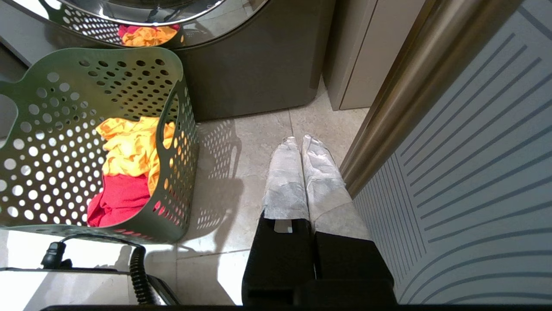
Input: ok so pixel (x=243, y=220) and pixel (x=506, y=182), which one is further away from the camera in this shot
Tell me briefly.
Output: I'd go with pixel (x=243, y=220).
Input: What's the camera's distance to pixel (x=122, y=164)? No need to be exact. Tell me briefly.
Output: Pixel (x=122, y=164) sits about 24 inches away.
Input: depth from camera for pixel (x=527, y=283)
No need to be exact. Tell me briefly.
Output: I'd estimate 6 inches.
Input: Please tell me the depth of pixel (x=295, y=51) as seen from the camera. No need to be exact. Tell me briefly.
Output: Its depth is about 25 inches.
Input: Work out how far pixel (x=122, y=164) is from pixel (x=295, y=51). No need to be exact. Tell me briefly.
Output: Roughly 18 inches.
Input: Pixel (x=223, y=132): less than 20 inches from camera? Reply YES or NO.
Output: NO
